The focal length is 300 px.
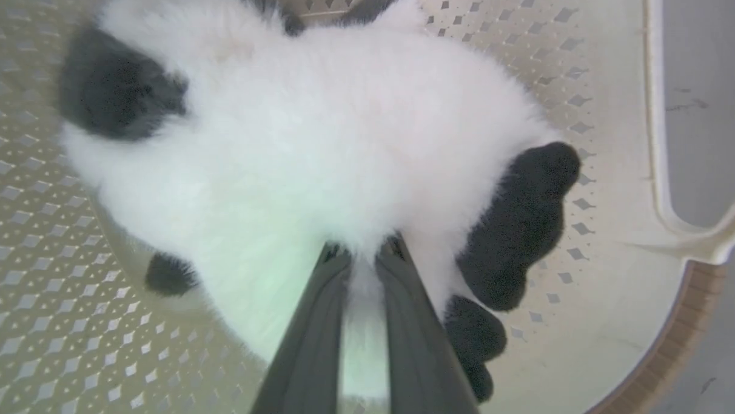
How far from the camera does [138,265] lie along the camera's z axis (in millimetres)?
192

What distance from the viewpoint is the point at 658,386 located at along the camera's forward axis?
10.8cm

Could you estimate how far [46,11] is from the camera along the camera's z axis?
0.118 m

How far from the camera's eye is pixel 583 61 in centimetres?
13.3

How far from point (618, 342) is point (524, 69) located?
0.474ft

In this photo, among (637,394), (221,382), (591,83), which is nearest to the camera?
(637,394)

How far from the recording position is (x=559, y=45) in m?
0.141

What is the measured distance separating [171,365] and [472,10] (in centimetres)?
26.8

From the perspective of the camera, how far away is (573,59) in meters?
0.137

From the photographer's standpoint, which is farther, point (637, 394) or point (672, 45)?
point (672, 45)

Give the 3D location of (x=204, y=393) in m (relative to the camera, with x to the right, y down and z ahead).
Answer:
(-0.086, 0.098, 0.154)

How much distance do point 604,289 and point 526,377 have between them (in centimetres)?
5.5

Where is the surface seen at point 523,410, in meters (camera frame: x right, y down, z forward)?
(0.064, 0.084, 0.120)

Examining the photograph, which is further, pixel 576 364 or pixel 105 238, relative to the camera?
pixel 105 238

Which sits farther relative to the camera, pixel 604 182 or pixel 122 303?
pixel 122 303

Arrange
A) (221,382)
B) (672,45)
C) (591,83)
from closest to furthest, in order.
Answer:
1. (591,83)
2. (221,382)
3. (672,45)

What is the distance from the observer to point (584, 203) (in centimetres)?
14.6

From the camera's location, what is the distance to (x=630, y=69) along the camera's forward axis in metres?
0.117

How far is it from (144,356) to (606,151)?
262 millimetres

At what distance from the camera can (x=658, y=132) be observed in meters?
0.114

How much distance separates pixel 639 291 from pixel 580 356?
38 mm

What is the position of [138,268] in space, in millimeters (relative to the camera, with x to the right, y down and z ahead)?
(-150, 40, 191)

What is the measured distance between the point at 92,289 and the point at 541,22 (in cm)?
27.9
